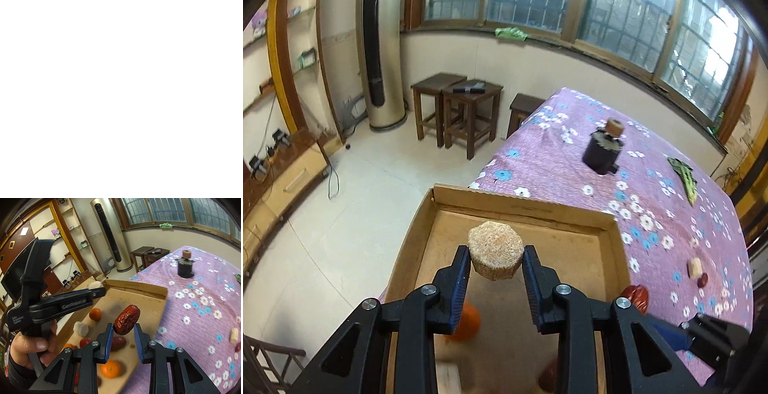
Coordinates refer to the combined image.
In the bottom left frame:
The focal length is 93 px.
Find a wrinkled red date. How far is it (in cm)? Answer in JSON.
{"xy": [126, 319], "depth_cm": 11.9}
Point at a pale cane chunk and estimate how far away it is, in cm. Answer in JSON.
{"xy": [81, 328], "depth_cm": 19.7}
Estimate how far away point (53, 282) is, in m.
1.480
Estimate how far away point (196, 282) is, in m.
0.229
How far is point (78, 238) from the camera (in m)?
1.371
